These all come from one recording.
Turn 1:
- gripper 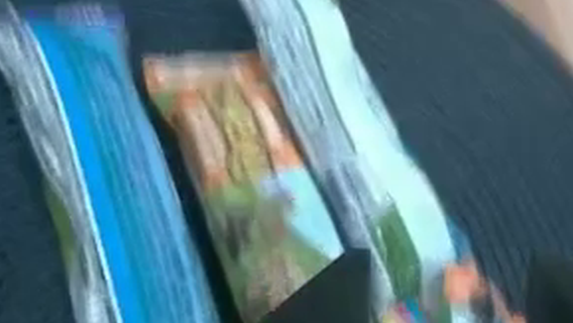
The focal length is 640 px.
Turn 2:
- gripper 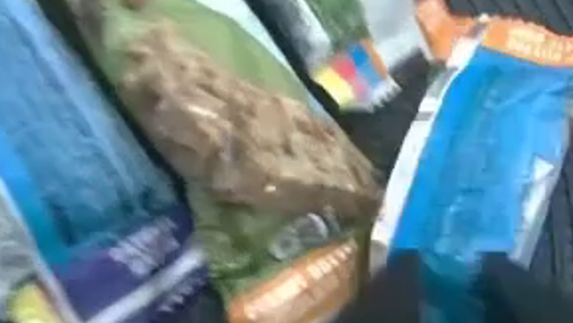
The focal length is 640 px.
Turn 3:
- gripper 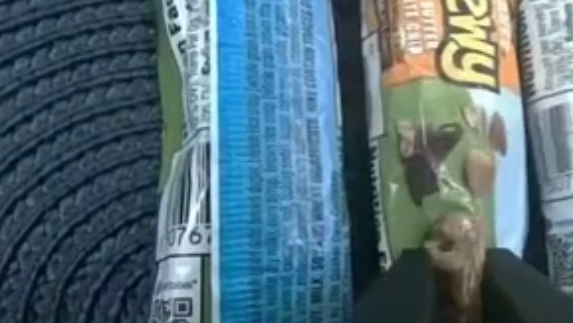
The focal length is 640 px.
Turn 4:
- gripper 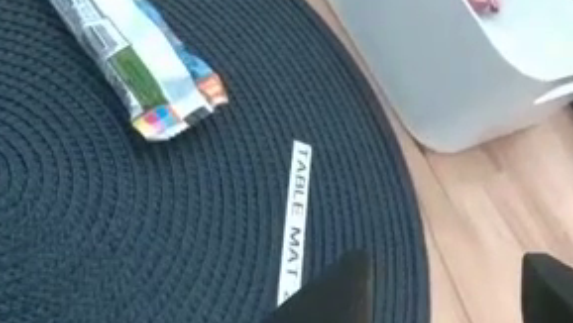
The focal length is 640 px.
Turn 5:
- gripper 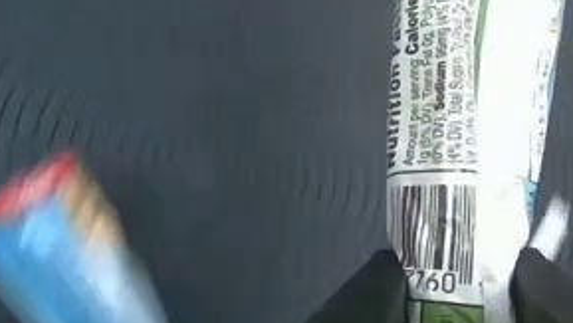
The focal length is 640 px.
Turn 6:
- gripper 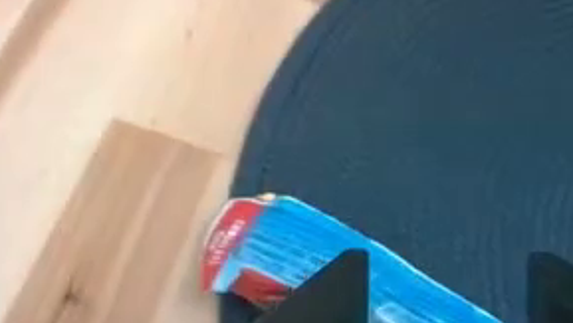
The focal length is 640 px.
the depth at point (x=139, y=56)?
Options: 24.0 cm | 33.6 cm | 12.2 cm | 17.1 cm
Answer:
24.0 cm
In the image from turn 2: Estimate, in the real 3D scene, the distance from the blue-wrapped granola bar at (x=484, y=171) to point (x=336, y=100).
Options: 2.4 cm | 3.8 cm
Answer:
3.8 cm
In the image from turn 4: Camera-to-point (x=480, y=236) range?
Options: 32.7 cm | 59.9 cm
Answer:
32.7 cm
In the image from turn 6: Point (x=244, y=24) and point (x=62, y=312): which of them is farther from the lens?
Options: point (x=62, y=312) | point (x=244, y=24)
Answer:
point (x=244, y=24)
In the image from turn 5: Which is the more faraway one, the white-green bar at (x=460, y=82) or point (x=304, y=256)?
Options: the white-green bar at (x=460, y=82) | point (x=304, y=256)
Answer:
point (x=304, y=256)
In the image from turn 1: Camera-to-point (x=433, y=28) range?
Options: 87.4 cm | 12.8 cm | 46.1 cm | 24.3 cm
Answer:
24.3 cm
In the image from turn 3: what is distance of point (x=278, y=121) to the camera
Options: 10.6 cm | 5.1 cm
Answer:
10.6 cm
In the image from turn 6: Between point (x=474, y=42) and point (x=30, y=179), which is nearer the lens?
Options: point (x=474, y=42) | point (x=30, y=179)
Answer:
point (x=30, y=179)
